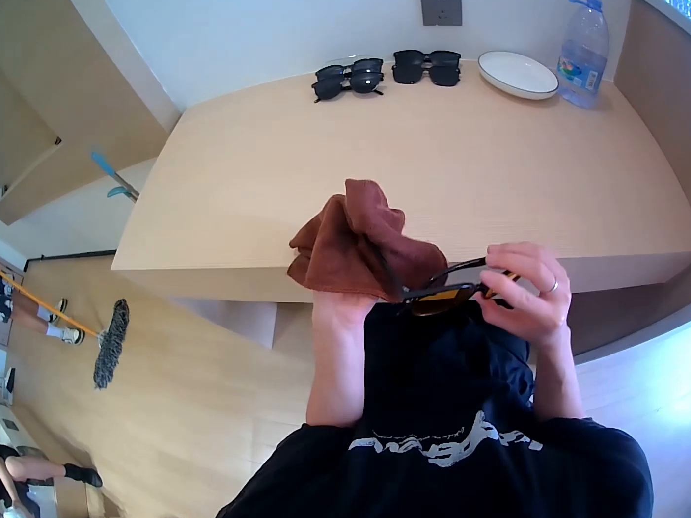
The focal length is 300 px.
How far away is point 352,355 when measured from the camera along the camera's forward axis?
1.016 feet

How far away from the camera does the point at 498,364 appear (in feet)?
1.415

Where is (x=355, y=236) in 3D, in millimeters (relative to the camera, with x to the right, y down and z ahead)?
(10, -21, 285)

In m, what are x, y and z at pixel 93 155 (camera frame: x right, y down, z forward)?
(-0.701, -0.290, 0.586)

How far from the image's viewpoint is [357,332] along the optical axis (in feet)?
0.988

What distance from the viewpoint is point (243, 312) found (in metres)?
0.837

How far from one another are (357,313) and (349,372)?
7.8 centimetres

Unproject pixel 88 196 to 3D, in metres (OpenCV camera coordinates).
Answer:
(-1.222, -0.296, 1.028)

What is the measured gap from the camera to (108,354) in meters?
1.181

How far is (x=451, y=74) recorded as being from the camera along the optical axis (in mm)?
486

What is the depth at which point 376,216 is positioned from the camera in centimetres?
24.1

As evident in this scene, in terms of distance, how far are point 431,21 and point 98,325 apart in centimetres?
210.0

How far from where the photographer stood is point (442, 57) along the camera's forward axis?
49.6 cm

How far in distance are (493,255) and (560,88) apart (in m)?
0.480

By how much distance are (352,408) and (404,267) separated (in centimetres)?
20.2

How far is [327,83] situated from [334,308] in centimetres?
45.9

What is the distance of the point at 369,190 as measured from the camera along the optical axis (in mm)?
240
